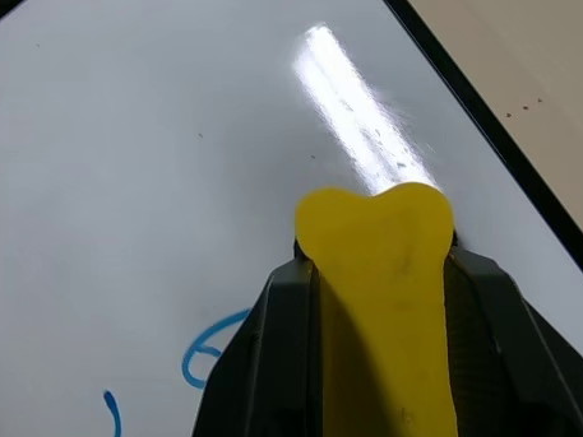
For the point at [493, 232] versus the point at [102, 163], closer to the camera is the point at [493, 232].
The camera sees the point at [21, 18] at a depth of 16cm.
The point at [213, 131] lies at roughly 13cm from the camera.
